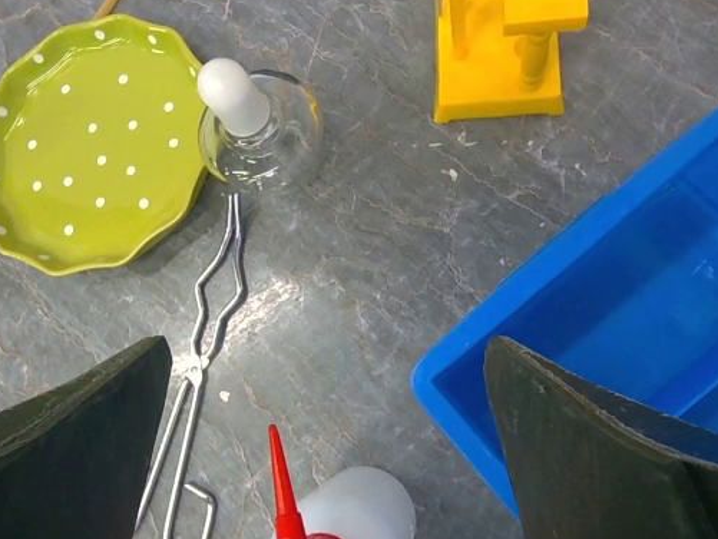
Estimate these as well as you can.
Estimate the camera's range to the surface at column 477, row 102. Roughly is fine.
about 14 inches
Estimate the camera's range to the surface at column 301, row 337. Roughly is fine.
about 14 inches
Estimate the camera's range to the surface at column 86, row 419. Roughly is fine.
about 4 inches
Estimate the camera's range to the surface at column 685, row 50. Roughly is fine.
about 14 inches
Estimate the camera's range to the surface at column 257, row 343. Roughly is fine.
about 14 inches
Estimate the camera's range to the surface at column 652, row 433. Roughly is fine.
about 3 inches
